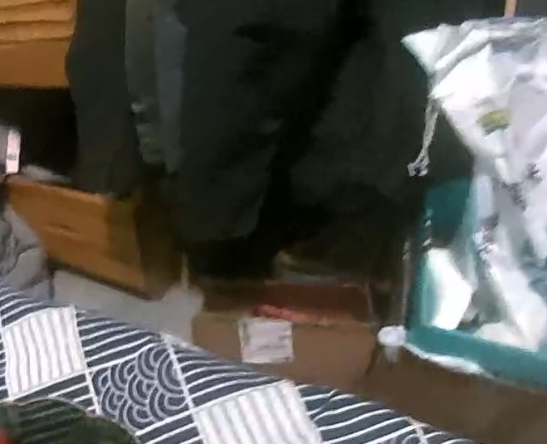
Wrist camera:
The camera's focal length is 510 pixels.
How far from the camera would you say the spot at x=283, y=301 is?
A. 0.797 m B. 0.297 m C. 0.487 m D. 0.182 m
A
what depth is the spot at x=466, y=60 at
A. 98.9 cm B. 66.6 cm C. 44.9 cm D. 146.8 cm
C
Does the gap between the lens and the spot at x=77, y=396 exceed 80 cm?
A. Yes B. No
B
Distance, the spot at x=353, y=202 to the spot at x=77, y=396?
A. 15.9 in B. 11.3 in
A
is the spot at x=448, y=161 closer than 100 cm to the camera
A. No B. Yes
B
